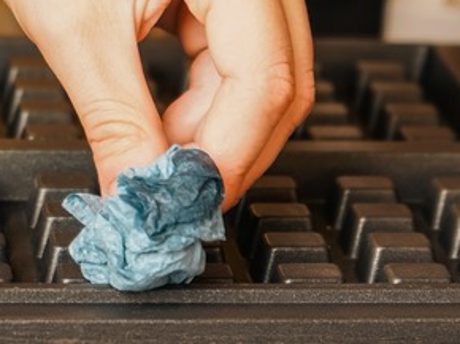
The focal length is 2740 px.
The crumpled blue paper towel @ (151, 224) — depth? In inches, please. Number only.
30.7

Compute the norm of the vector from the spot at (148, 216) to the crumpled blue paper towel @ (151, 224). In inches, please. Number only.
0.1

How much further away from here is the spot at (413, 186) than the spot at (143, 143)? In inches, please. Number only.
5.1

Please report the distance between the lens and the spot at (279, 217). In inches, please. Number only.
34.3

